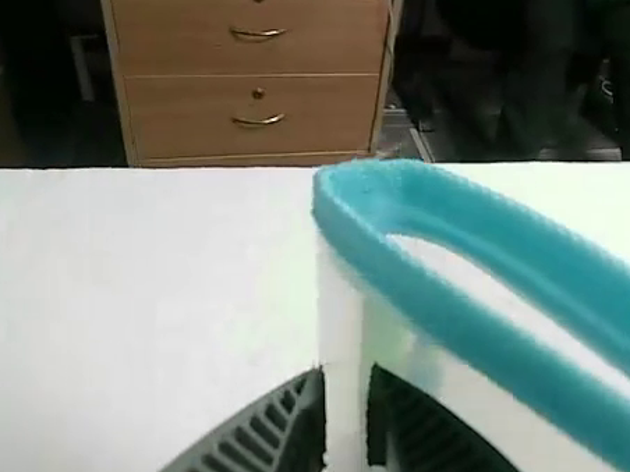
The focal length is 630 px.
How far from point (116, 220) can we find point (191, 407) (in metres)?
0.120

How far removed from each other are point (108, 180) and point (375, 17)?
92.6 centimetres

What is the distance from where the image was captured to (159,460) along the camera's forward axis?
270 mm

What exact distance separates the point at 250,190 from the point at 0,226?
13.3cm

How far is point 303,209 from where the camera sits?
1.218ft

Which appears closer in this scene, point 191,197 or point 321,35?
point 191,197

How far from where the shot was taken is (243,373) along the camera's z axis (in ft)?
0.984

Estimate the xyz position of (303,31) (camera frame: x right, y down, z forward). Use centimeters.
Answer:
(-2.1, -37.4, 117.0)

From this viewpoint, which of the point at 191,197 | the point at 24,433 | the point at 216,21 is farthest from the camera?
the point at 216,21

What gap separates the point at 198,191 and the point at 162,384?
123mm

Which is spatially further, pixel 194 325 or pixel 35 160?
pixel 35 160

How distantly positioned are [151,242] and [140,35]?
2.793 ft

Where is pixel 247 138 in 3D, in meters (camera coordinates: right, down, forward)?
(-0.137, -0.199, 1.306)

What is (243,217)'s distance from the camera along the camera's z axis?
0.363 metres

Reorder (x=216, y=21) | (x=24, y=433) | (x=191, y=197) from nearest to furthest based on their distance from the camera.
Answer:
(x=24, y=433) → (x=191, y=197) → (x=216, y=21)

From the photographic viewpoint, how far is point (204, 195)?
371 mm

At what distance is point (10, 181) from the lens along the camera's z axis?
1.193ft

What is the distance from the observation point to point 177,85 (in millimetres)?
1182

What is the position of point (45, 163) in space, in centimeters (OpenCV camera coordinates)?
(-60.2, -16.2, 145.8)

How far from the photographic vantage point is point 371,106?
132.3 cm

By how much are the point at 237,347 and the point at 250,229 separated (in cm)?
7.6

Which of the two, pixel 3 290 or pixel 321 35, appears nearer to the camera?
pixel 3 290

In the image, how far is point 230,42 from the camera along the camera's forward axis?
1.147m
